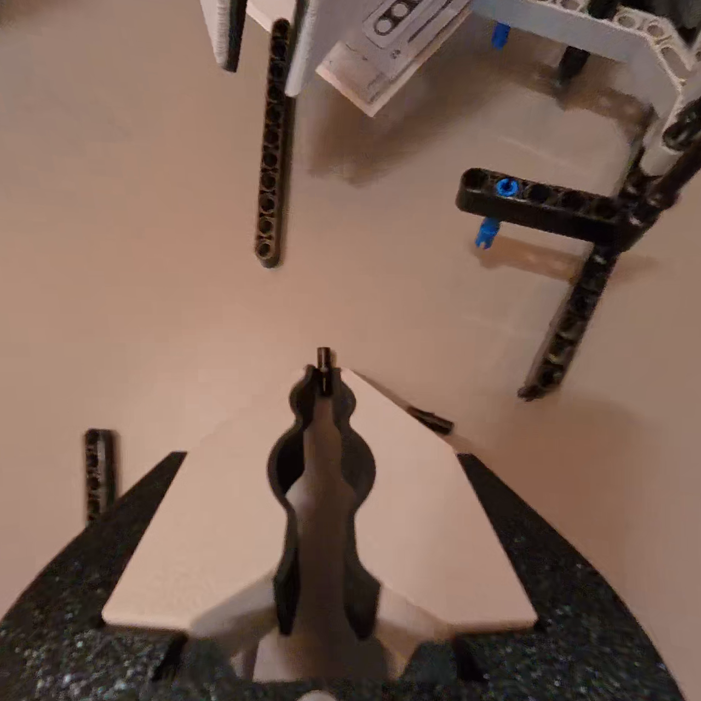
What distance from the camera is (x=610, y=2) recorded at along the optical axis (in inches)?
5.42

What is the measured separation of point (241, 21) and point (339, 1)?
0.024 m

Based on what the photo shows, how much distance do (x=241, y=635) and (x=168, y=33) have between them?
8.41 inches

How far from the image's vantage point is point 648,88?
0.465 ft

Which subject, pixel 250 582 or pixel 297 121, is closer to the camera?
pixel 250 582

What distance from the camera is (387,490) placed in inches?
3.32

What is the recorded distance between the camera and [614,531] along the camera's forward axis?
0.456 ft

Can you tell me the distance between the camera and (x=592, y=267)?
0.433 feet

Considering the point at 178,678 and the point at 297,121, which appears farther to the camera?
the point at 297,121

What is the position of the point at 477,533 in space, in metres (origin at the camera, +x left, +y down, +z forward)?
(-0.022, 0.033, 0.076)

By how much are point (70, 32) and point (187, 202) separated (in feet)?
0.289

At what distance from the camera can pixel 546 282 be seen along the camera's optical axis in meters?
0.159

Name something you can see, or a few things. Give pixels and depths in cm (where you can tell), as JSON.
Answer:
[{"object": "instruction booklet", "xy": [392, 6], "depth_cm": 18.3}, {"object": "small black pin", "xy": [324, 360]}, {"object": "long black beam", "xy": [272, 159], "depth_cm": 16.9}, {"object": "short black beam", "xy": [99, 472], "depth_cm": 14.4}]

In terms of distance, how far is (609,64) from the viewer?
174 mm

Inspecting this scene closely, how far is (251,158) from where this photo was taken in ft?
0.572

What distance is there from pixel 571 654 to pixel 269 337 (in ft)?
0.418

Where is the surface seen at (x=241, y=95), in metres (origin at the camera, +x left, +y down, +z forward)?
(0.043, -0.093, 0.180)
